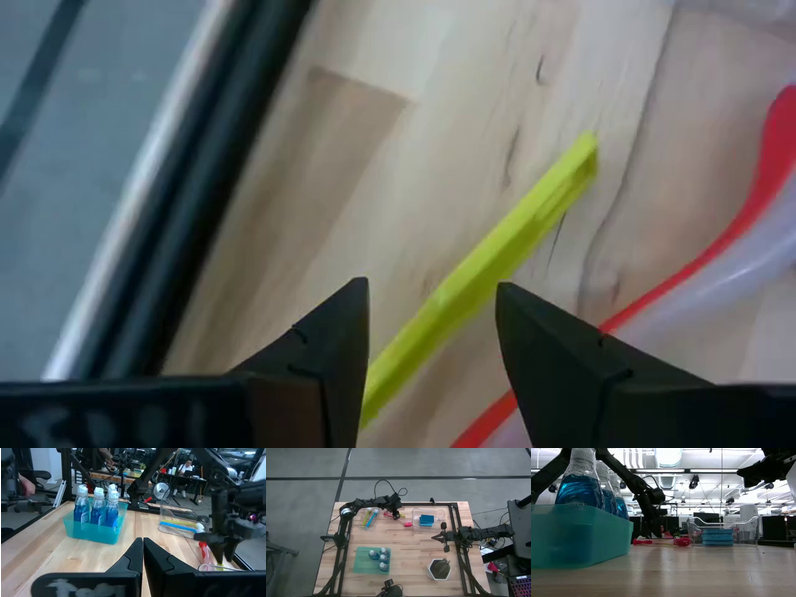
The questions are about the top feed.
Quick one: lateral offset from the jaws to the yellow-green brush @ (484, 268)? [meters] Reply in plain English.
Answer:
Compared with the fingertips, the yellow-green brush @ (484, 268) sits off to the side by 0.016 meters to the right.
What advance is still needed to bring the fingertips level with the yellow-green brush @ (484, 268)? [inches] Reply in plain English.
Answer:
Along the tool axis, the yellow-green brush @ (484, 268) sits beyond the tool tip by 0.7 inches.
